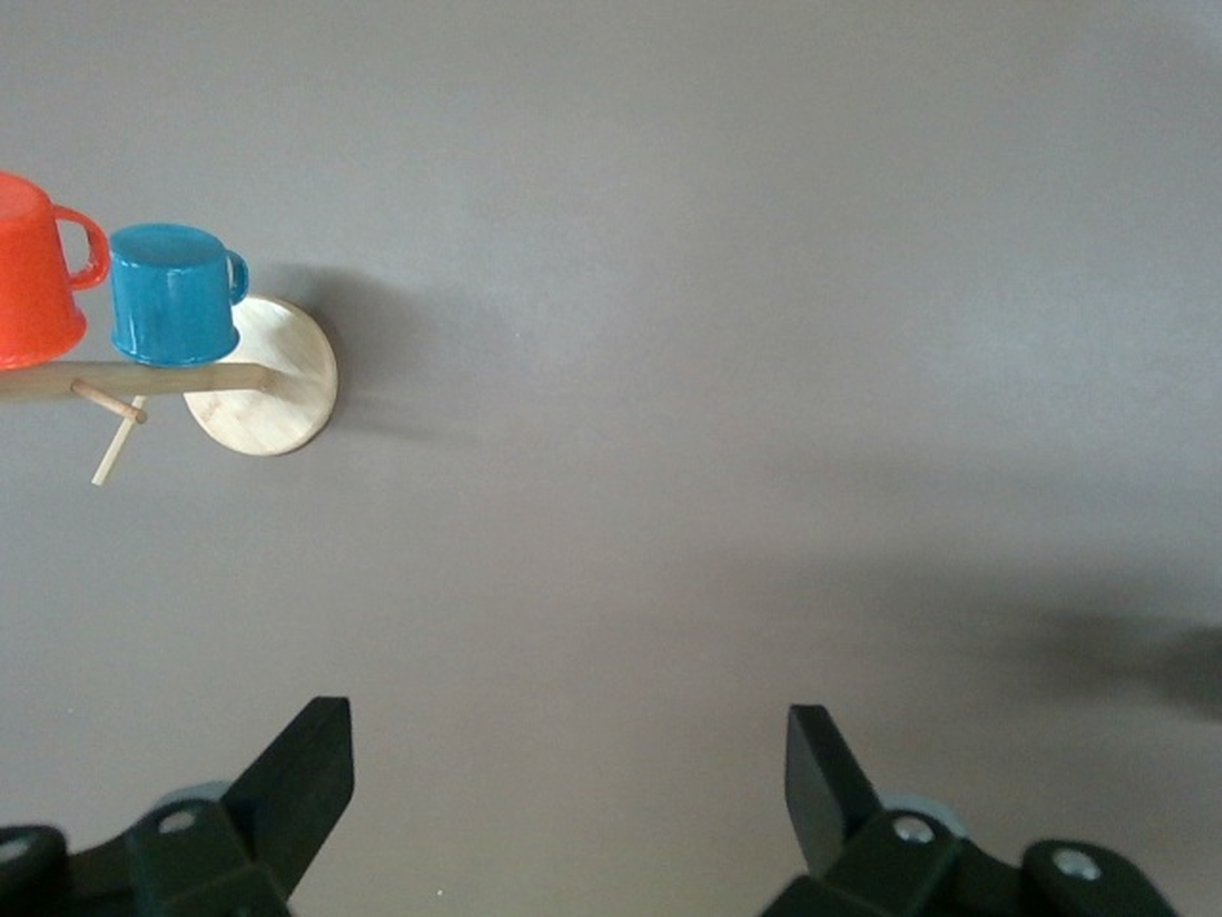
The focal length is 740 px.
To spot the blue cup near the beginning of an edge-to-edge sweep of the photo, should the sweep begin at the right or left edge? Left
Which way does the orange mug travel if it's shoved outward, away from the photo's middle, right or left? Left
